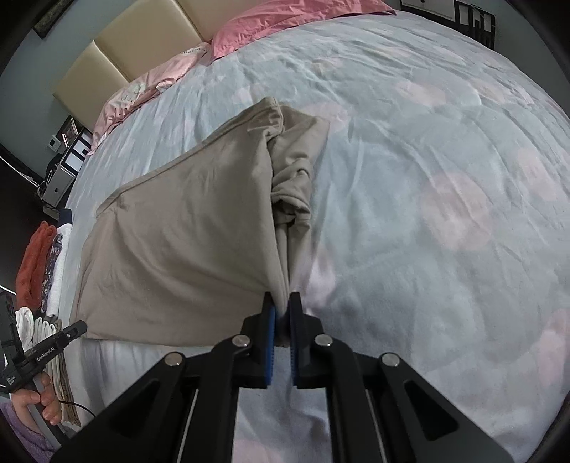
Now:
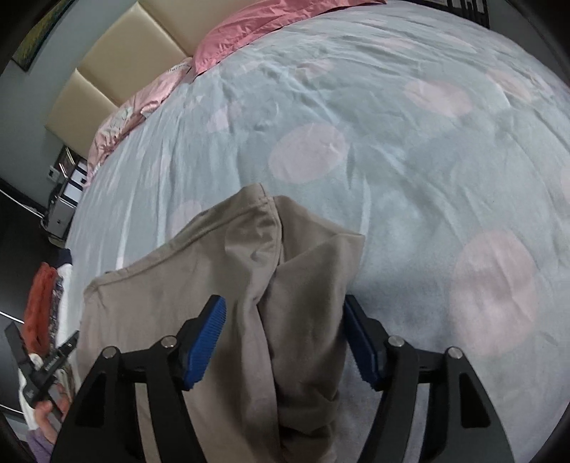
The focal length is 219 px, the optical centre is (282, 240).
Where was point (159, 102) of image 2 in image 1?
[174, 80]
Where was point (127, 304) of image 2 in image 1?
[146, 235]
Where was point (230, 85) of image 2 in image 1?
[251, 69]
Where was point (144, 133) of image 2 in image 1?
[160, 105]
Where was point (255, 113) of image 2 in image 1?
[276, 92]
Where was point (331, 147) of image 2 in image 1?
[338, 118]
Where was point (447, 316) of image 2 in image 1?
[420, 218]
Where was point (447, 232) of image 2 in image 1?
[417, 169]
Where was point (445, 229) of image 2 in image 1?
[415, 168]
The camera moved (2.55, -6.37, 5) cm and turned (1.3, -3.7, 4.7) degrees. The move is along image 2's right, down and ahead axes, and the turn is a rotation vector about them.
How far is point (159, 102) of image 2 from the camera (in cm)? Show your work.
In image 1: (174, 80)
Lens distortion: too large to triangulate
Estimated depth ≈ 56.2 cm
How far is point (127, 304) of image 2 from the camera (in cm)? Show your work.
In image 1: (146, 235)
Lens distortion: too large to triangulate
Estimated depth ≈ 20.8 cm
